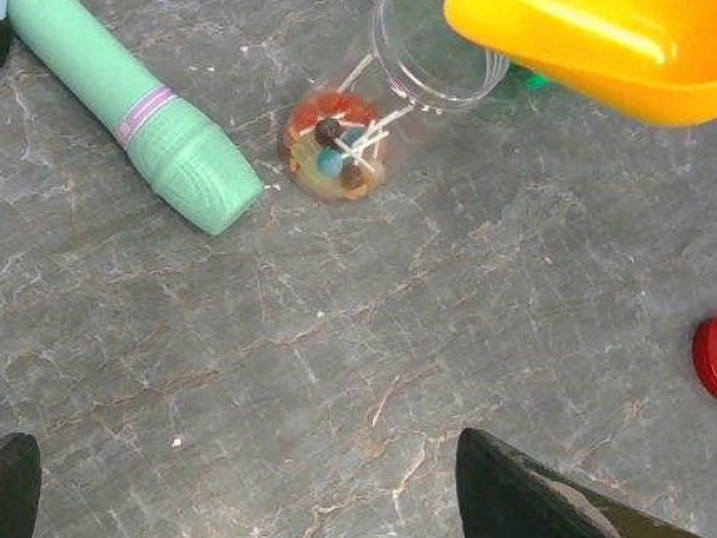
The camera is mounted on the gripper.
**What's the remaining forward stroke to the jar? Use a full sentence.**
In the gripper's forward direction, the gap from the tips to the jar measures 8.4 in.

**What's the remaining forward stroke to the orange scoop? Use a full sentence.**
In the gripper's forward direction, the gap from the tips to the orange scoop measures 6.9 in.

**Please check if the fingers are aligned to the jar within 1 in. (yes/no)**
No

**Does the end effector have to travel left to line up with the orange scoop? (yes/no)**
No

